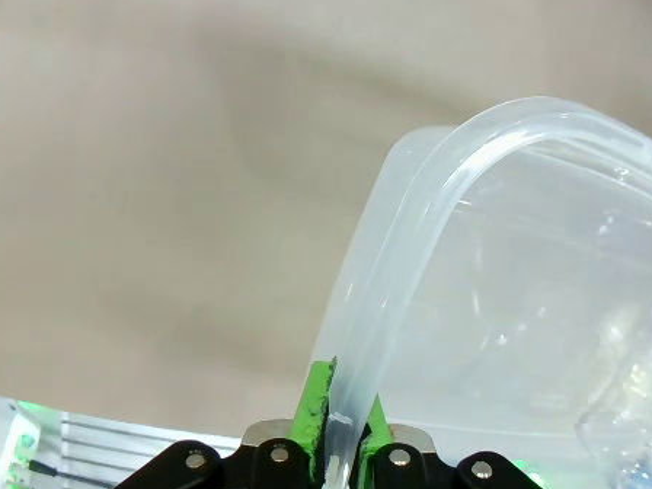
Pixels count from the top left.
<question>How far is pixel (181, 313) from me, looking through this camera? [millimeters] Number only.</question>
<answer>356</answer>
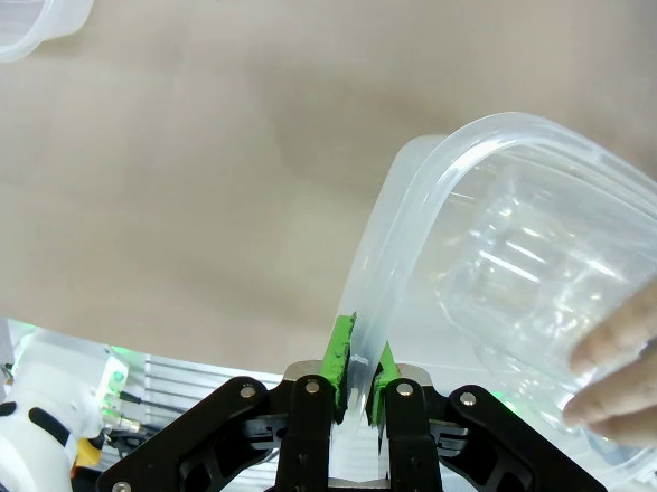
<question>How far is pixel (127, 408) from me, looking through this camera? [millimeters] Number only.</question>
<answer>528</answer>
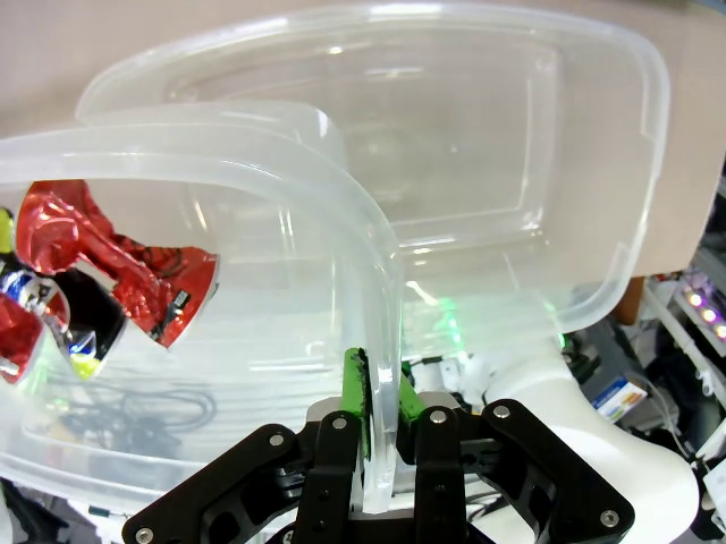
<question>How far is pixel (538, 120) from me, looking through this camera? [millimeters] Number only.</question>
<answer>273</answer>
